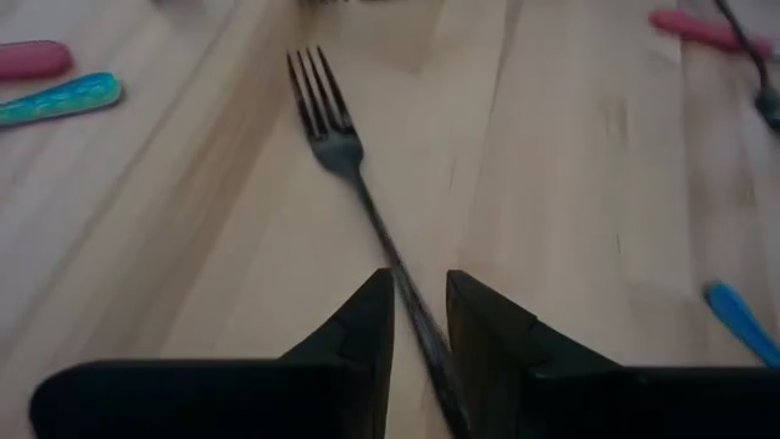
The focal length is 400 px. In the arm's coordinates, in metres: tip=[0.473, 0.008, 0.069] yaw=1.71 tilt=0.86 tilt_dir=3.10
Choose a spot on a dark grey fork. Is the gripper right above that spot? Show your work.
Dark grey fork: at (332, 132)
Spot straight below the gripper: (382, 344)
Gap right in the image ~ -0.030 m
Gap up in the image ~ 0.102 m
Image right, in the arm's axes = (cos(yaw), sin(yaw)) = (cos(1.71), sin(1.71)) = (-0.139, 0.990)
Image up, in the arm's axes = (-sin(yaw), cos(yaw)) = (-0.990, -0.139)
Move = gap right * image right + gap up * image up = -0.030 * (-0.139, 0.990) + 0.102 * (-0.990, -0.139) = (-0.097, -0.044) m
Goal = tip + move = (0.473, 0.008) + (-0.097, -0.044) = (0.376, -0.036) m
Length of the move = sqrt((-0.097)**2 + (-0.044)**2) = 0.107 m
Lined up (within 0.02 m)? 0.107 >= 0.02, so no
